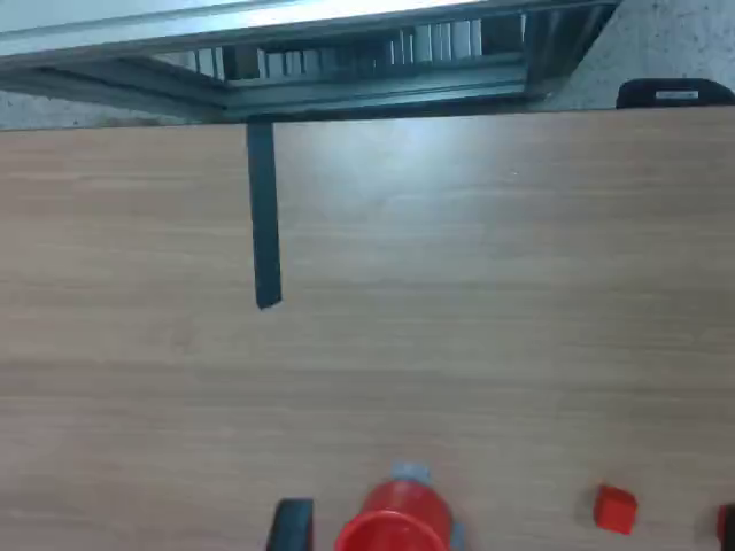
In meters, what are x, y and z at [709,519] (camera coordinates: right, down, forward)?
(0.271, 0.191, 0.560)

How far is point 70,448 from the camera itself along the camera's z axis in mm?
671

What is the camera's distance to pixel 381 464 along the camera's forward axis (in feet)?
1.999

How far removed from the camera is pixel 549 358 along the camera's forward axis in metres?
0.566

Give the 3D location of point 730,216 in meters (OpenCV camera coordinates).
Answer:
(0.269, -0.045, 0.523)

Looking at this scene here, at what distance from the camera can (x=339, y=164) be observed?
57.7 cm

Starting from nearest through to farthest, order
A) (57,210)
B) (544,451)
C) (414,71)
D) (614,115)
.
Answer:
(614,115) < (544,451) < (57,210) < (414,71)

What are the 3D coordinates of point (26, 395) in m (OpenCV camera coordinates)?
(-0.321, 0.112, 0.672)

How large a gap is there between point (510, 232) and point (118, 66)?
0.578 meters

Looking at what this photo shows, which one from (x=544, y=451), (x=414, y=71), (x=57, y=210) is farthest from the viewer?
(x=414, y=71)

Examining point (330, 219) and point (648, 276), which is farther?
point (330, 219)

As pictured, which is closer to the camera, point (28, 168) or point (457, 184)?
point (457, 184)

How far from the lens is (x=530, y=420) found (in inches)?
22.71

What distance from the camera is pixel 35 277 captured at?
0.651 m

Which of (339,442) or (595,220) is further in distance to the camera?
(339,442)

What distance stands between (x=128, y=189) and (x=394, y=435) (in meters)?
0.316

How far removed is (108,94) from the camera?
89.8 cm

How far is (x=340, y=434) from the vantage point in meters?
0.613

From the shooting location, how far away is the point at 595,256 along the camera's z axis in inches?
21.52

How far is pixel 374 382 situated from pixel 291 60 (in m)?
0.991

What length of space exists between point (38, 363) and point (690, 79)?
3.872 feet

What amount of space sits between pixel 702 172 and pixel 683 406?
180 mm

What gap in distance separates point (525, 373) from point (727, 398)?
0.151 metres
